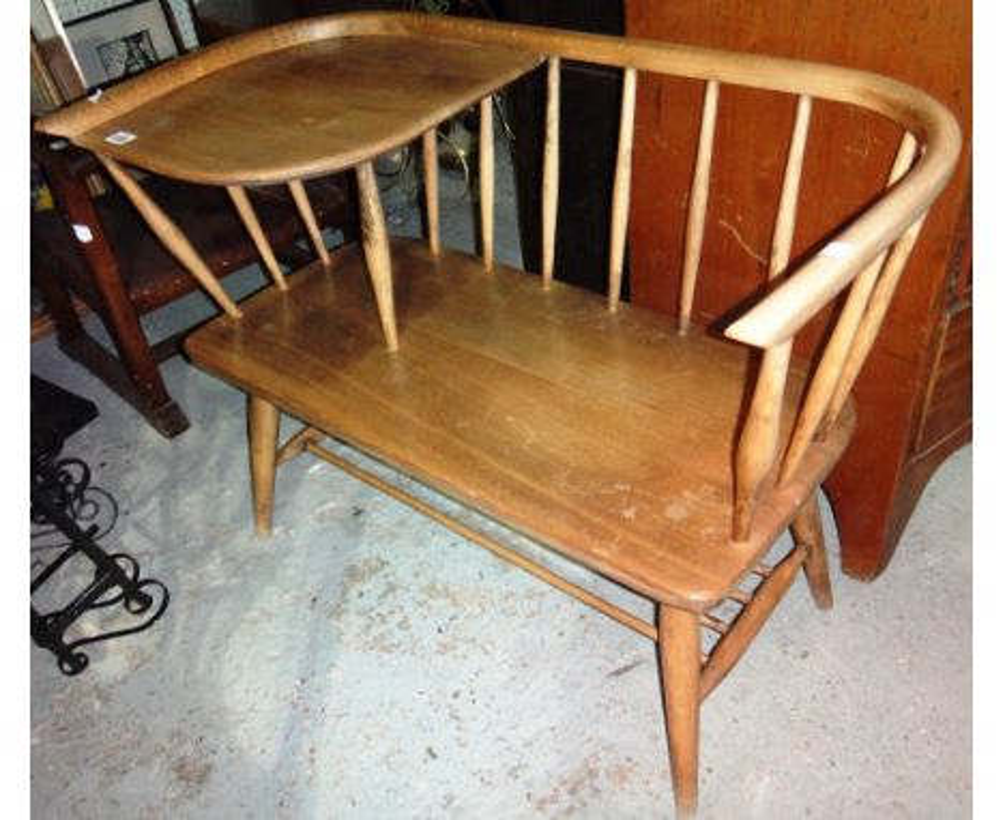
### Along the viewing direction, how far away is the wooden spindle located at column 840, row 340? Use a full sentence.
Judging by eye, the wooden spindle located at column 840, row 340 is 1.22 m from the camera.

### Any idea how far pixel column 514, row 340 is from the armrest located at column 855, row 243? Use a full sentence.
The vector from pixel column 514, row 340 to the armrest located at column 855, row 243 has a length of 0.56 m.

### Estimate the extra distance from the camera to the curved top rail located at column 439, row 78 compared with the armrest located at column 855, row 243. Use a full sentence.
The distance from the camera to the curved top rail located at column 439, row 78 minus the distance to the armrest located at column 855, row 243 comes out to 0.42 m.

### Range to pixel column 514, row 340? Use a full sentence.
Seen from the camera, pixel column 514, row 340 lies at a depth of 1.62 m.

